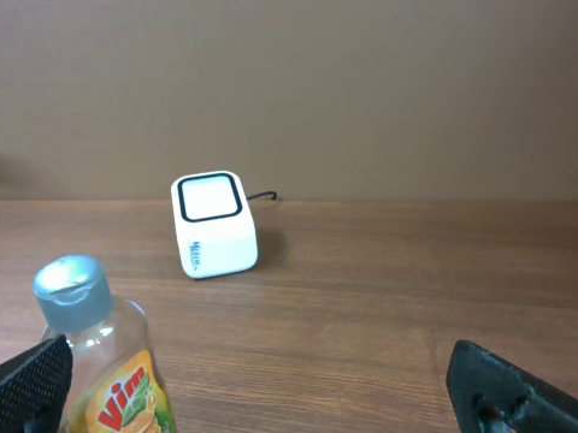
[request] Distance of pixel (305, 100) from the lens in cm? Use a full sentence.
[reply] In this image, the depth of pixel (305, 100) is roughly 56.7 centimetres.
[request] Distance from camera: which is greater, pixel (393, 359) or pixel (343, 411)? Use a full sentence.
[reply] Of the pair pixel (393, 359) and pixel (343, 411), the one farther out is pixel (393, 359).
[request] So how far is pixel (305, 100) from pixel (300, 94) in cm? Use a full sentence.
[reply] A straight line from pixel (305, 100) to pixel (300, 94) would be 1.1 centimetres long.
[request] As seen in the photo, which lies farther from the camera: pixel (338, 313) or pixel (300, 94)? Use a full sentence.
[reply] Of pixel (338, 313) and pixel (300, 94), the one with the larger depth is pixel (300, 94).
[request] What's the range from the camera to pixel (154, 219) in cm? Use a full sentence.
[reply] The distance from the camera to pixel (154, 219) comes out to 59.9 centimetres.
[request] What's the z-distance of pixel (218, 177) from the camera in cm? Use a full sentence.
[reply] The depth of pixel (218, 177) is 49.9 centimetres.
